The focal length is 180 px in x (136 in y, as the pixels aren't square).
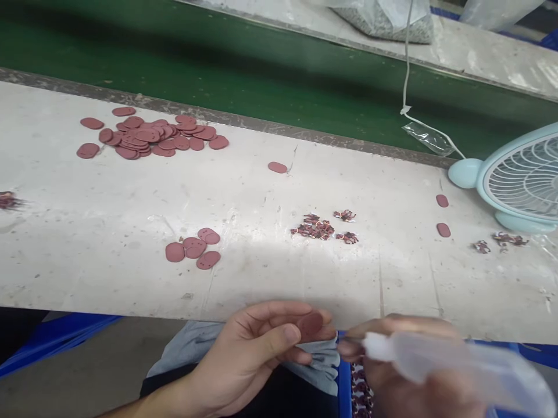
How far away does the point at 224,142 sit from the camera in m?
0.323

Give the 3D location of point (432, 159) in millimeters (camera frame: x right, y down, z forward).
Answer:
(330, -140, 398)

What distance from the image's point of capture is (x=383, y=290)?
27.9 centimetres

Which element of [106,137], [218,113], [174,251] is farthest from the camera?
[218,113]

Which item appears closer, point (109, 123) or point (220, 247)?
point (220, 247)

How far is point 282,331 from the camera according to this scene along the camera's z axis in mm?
158

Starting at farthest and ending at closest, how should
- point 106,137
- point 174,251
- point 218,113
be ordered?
point 218,113, point 106,137, point 174,251

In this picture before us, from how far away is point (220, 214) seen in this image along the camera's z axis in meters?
0.279

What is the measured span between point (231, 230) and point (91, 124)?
1.044 feet

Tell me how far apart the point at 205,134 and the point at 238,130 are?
0.193ft

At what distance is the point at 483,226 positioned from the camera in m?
0.364

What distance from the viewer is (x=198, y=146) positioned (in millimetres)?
314

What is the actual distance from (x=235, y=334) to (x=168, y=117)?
0.429 meters

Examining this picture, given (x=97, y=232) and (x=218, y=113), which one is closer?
(x=97, y=232)

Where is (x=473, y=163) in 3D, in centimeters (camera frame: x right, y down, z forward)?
(36.2, -11.2, 34.6)

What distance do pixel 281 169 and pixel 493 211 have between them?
0.453 meters

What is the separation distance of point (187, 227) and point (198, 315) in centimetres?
15.4

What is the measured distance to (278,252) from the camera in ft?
0.895

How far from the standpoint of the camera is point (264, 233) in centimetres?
28.0

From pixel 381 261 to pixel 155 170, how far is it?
1.355 feet

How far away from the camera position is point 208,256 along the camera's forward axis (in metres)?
0.253

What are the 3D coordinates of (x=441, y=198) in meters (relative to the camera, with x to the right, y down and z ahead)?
(0.322, -0.028, 0.365)

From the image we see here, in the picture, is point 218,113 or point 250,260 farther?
point 218,113
